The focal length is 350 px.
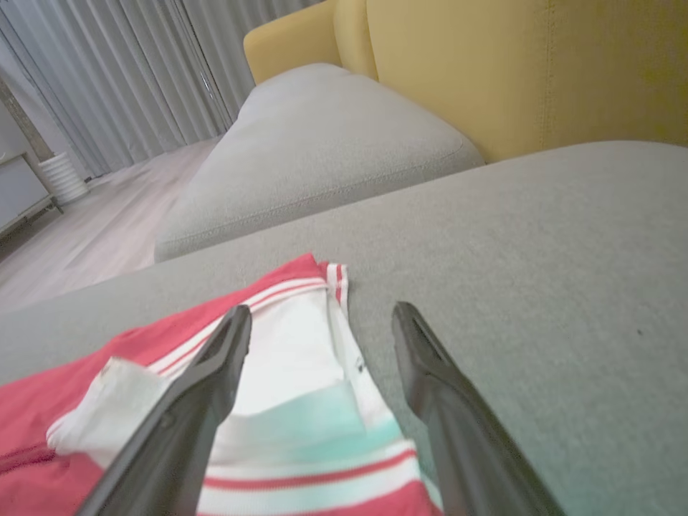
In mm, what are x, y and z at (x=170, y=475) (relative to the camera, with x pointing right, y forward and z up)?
(-30, 56, -38)

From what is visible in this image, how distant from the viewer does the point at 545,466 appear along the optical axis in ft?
0.410

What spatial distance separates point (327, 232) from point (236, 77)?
341.6 centimetres

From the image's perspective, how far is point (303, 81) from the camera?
151.8cm

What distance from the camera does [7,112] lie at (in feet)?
8.612

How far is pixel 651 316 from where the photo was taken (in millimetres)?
168

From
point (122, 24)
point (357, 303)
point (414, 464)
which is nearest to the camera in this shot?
point (414, 464)

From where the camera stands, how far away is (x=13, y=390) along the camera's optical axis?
8.26 inches

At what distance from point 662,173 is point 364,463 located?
31.0cm

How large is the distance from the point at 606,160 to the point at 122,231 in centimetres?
199.7

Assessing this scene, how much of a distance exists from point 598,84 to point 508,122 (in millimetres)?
110

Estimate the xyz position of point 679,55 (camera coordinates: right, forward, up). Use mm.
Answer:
(386, 430, 233)

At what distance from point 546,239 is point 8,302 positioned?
1987mm

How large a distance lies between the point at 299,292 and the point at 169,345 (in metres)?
0.083

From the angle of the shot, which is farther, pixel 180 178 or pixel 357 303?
pixel 180 178

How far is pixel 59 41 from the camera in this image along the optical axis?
2.896 metres

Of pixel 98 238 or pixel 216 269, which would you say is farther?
pixel 98 238

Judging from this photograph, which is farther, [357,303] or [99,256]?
[99,256]

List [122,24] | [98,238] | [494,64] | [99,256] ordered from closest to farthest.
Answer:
1. [494,64]
2. [99,256]
3. [98,238]
4. [122,24]

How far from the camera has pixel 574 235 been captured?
0.759ft

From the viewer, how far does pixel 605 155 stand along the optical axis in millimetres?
340

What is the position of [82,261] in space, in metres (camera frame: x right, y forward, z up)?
(-1.217, 1.547, -0.015)

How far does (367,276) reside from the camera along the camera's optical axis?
24.0 cm
